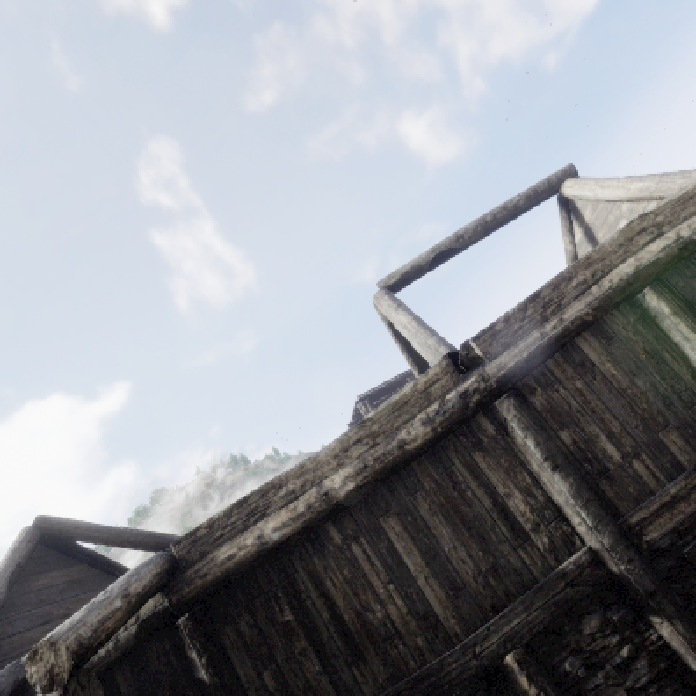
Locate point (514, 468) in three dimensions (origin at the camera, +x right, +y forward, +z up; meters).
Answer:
(2.08, 6.73, -1.50)

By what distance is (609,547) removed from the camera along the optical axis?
611cm

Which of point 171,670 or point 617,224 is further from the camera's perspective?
point 617,224

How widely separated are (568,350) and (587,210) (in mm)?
5923

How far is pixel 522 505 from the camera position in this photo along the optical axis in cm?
658

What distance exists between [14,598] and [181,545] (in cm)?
645

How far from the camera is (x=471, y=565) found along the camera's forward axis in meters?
6.56

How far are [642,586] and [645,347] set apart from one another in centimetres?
288

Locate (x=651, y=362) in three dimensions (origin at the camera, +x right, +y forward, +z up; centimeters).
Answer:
(384, 670, -19)

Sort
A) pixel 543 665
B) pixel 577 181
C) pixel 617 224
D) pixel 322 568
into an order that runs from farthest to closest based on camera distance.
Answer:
pixel 577 181 → pixel 617 224 → pixel 322 568 → pixel 543 665

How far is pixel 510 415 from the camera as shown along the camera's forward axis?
6.84 meters

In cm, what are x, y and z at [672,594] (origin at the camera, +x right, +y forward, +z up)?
(369, 588, -281)

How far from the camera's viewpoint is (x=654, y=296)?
22.2ft

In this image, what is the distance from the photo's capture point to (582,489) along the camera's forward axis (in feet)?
20.8

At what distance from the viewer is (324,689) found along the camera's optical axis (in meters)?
6.52

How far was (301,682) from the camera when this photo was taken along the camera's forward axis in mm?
6616

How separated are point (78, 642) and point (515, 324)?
19.0ft

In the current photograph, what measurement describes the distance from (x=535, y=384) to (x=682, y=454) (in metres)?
1.95

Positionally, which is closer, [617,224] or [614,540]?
[614,540]

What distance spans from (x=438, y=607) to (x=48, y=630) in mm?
8994

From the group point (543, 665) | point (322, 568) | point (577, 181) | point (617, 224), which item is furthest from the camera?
point (577, 181)

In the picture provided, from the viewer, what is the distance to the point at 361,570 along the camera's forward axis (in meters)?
6.85

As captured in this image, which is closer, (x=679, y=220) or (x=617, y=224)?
(x=679, y=220)
